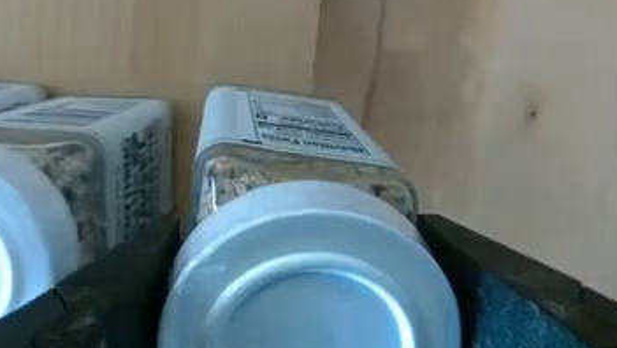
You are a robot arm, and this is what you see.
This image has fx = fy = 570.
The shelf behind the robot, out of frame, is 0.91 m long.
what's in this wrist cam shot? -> A jar with a round pale lid sits between dark gripper fingers over a light wood surface, with another similar jar at the left.
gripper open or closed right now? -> It's open, with its fingers spread on either side of a jar.
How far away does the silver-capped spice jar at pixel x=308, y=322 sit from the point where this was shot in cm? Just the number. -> 7.9
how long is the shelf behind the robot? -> The shelf behind the robot is 0.91 m long.
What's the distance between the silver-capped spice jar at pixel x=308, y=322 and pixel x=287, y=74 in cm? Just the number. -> 12.9
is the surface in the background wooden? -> Yes, it's light-coloured wood with visible grain.
